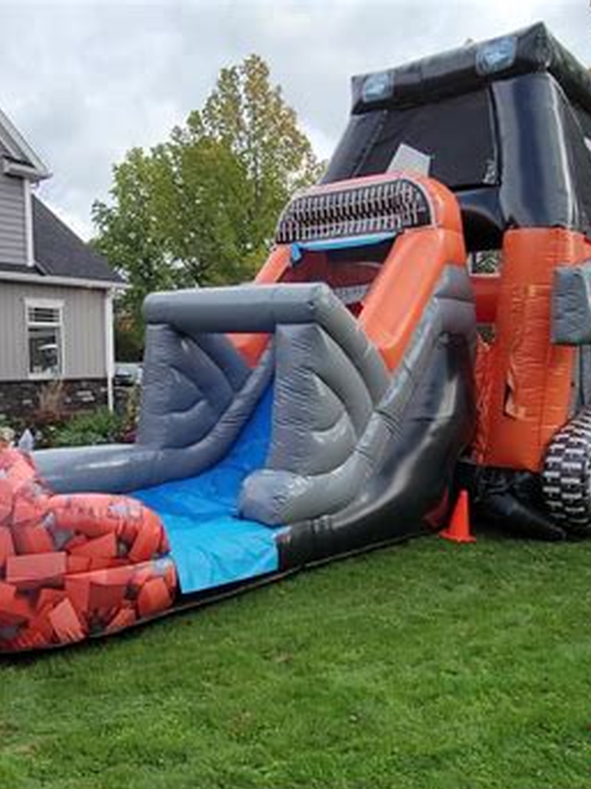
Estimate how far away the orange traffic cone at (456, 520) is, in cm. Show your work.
Edge pixels: (460, 489), (467, 543)
Actual size ≈ 38.2 cm
Size in pixels = sqrt((467 - 460)^2 + (543 - 489)^2) = 54 px
Focal length ≈ 830 px
Distance from the camera = focal length * actual size / size in pixels = 830 * 38.2 / 54 = 587.1 cm
